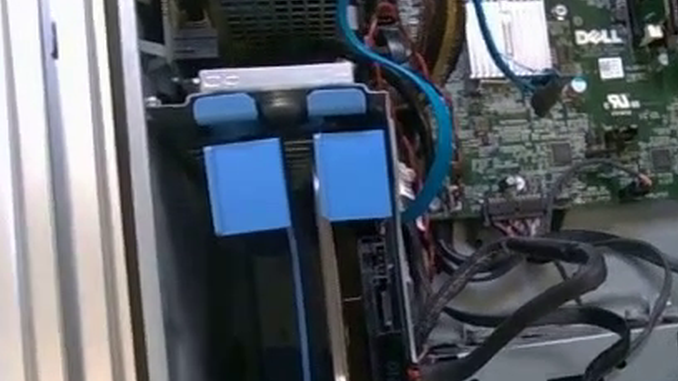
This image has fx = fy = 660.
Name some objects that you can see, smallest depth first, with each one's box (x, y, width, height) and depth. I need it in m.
1. black cable: [384, 73, 50, 97]; 0.264 m
2. black cable: [432, 223, 90, 60]; 0.335 m
3. black cable: [538, 160, 113, 75]; 0.346 m

